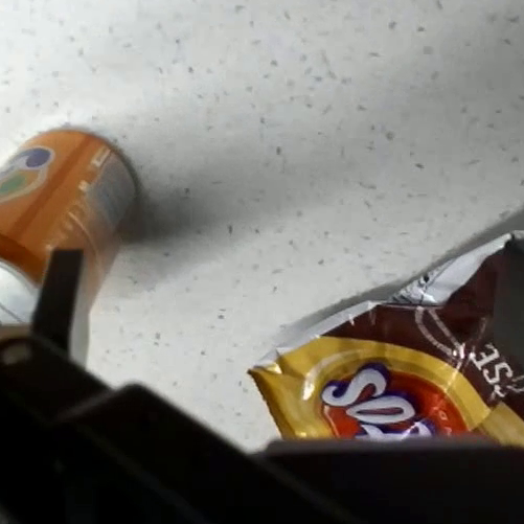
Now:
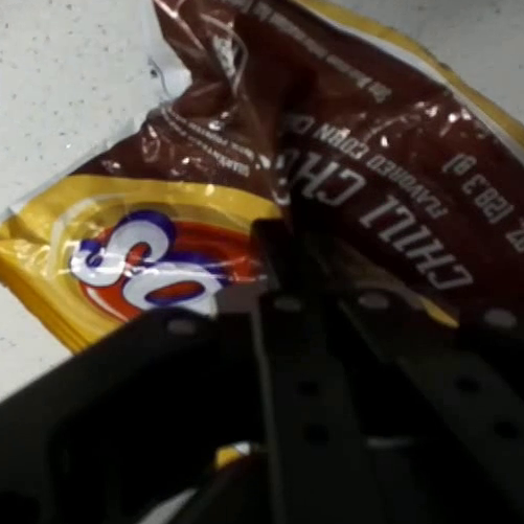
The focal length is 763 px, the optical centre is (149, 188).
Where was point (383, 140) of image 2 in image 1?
moved
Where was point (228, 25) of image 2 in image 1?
moved
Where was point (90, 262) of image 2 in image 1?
moved
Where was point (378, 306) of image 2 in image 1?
on the gripper
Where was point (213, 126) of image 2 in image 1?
moved
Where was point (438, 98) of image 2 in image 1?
moved
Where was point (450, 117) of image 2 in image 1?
moved
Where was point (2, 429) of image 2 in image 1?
on the gripper
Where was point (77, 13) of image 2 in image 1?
out of view
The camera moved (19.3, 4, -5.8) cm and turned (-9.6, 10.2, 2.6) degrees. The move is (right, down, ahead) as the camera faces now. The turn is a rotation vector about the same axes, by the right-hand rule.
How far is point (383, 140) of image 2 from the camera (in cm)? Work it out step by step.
Match in image 1: it moved, so can't triangulate
Estimated depth ≈ 14.9 cm
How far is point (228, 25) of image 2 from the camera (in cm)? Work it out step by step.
Match in image 1: it moved, so can't triangulate
Estimated depth ≈ 15.0 cm
